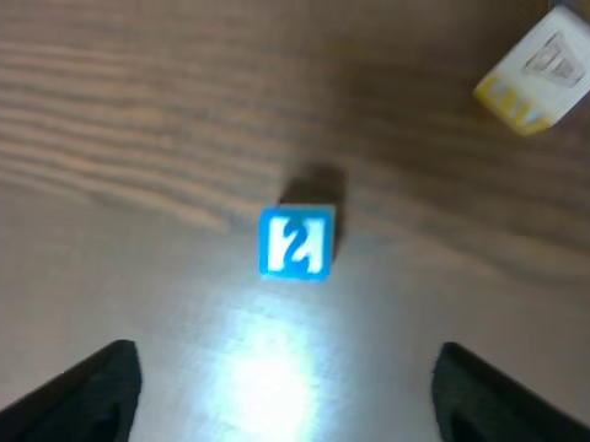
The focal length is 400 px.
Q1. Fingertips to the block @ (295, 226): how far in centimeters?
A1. 7.6 centimetres

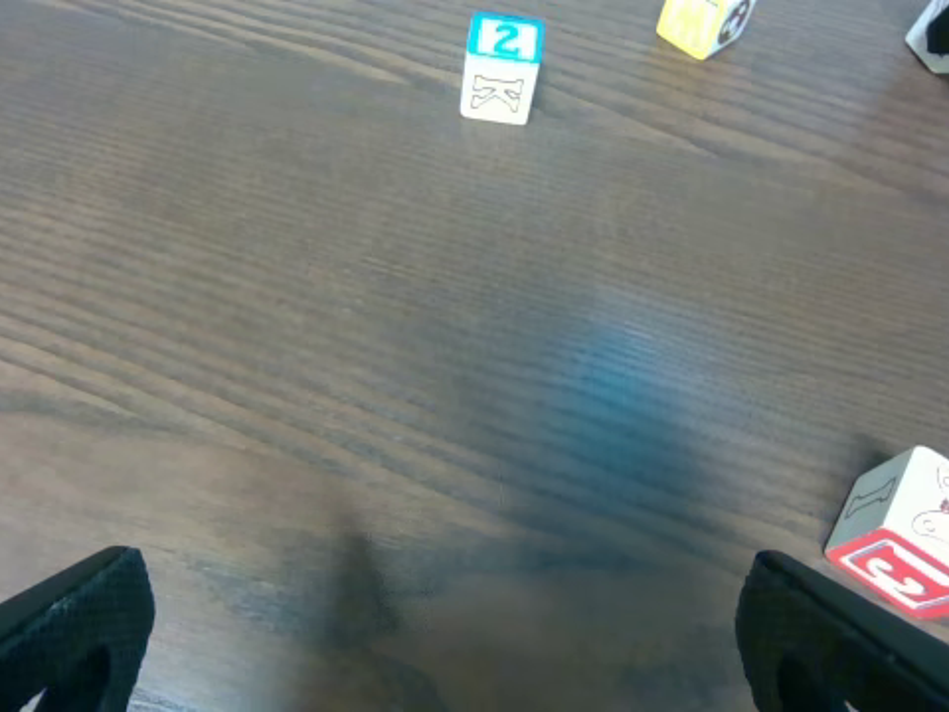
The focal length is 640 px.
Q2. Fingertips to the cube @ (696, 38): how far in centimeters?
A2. 30.3 centimetres

